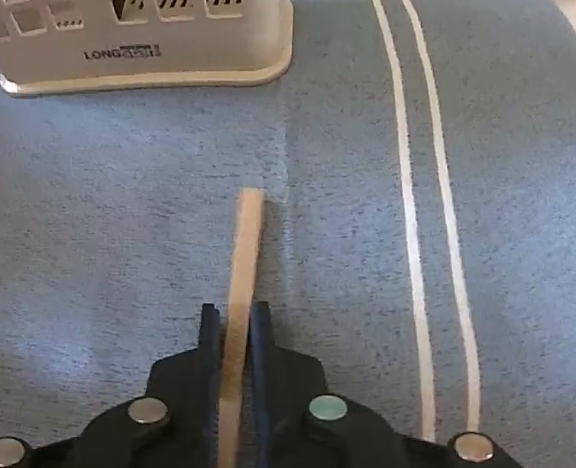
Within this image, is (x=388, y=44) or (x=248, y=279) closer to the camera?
(x=248, y=279)

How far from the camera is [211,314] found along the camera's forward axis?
0.115 metres

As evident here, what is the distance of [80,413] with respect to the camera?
4.60 inches

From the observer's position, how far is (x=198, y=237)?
0.143 meters

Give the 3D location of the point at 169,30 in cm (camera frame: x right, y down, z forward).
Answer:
(-4.2, -7.4, 15.6)

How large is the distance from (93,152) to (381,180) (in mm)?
103

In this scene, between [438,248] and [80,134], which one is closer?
[438,248]

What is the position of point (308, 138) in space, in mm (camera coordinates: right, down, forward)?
(7, -33, 160)

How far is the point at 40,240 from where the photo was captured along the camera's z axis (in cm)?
14.3

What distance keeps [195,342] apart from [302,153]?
0.234 ft

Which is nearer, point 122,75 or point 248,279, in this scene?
point 248,279

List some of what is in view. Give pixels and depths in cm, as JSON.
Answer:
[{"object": "pale wooden chopstick", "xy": [245, 254], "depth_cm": 13.7}]

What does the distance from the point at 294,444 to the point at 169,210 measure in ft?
0.305

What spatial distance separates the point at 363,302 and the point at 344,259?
0.014m

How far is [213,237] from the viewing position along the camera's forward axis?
0.143 metres

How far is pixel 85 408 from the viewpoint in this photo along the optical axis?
0.117m

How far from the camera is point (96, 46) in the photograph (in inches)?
6.34

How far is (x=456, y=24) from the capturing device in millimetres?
183
